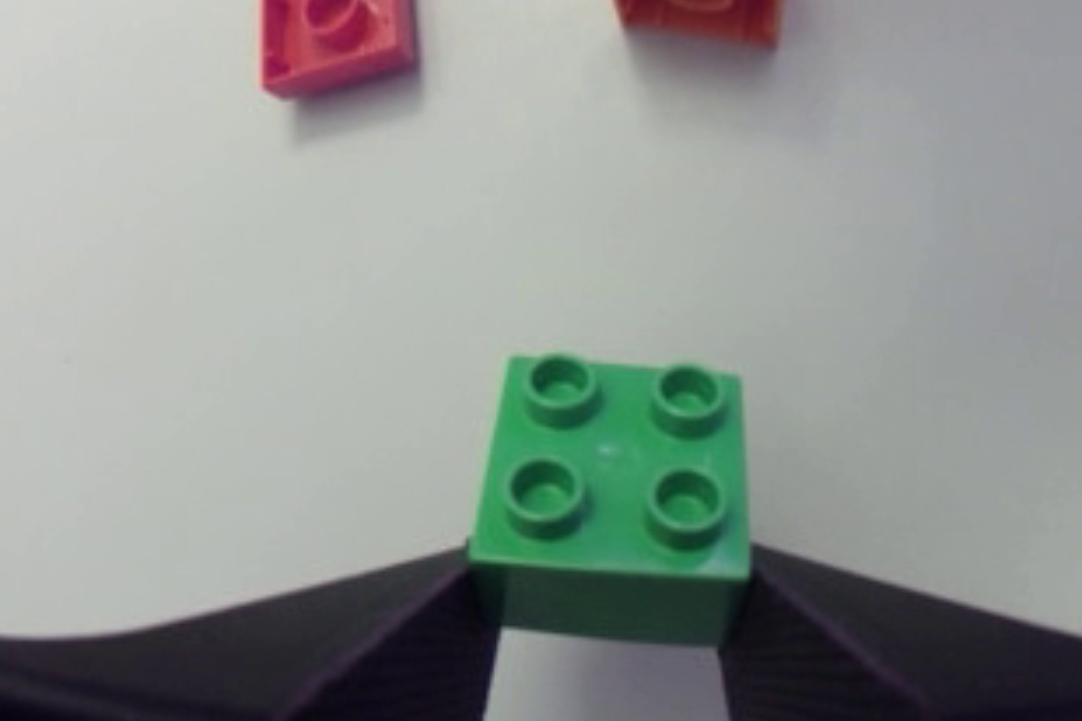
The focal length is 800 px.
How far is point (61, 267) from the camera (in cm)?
16.8
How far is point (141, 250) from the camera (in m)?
0.164
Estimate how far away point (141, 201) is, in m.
0.164
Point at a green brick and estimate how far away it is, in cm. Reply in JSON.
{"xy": [611, 558], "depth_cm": 9.3}
